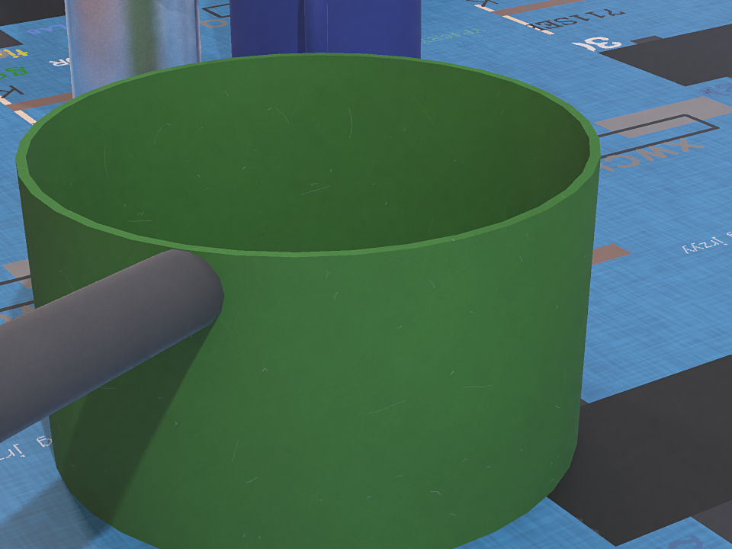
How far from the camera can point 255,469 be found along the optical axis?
0.45 m

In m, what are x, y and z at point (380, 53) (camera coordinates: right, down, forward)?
(0.007, -0.102, 0.779)

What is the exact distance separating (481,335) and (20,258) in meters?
0.27

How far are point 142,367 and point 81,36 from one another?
0.24 metres

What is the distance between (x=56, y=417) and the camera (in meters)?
0.49

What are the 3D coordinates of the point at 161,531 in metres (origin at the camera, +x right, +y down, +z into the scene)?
(-0.057, 0.071, 0.468)

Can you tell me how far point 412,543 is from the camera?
46.2 centimetres

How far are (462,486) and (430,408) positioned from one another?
1.17 inches

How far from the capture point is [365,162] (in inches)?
22.95

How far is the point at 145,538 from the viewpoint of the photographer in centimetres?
47.3

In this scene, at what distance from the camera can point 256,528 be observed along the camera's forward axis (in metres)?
0.46

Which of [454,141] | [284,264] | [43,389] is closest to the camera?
[43,389]

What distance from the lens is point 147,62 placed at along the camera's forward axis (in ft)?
2.13

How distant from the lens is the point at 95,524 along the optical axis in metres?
0.48

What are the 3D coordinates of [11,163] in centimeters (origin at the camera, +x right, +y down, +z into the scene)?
(-15.7, -4.9, 74.6)

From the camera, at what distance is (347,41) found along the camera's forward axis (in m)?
0.77

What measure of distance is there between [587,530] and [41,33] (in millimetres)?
551

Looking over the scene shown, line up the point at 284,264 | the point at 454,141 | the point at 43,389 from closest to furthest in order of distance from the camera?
1. the point at 43,389
2. the point at 284,264
3. the point at 454,141

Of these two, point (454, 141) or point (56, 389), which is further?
point (454, 141)

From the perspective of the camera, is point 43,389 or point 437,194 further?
point 437,194

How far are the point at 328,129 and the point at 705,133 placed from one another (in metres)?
0.26

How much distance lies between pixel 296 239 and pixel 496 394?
0.16m

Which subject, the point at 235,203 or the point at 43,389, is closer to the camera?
the point at 43,389
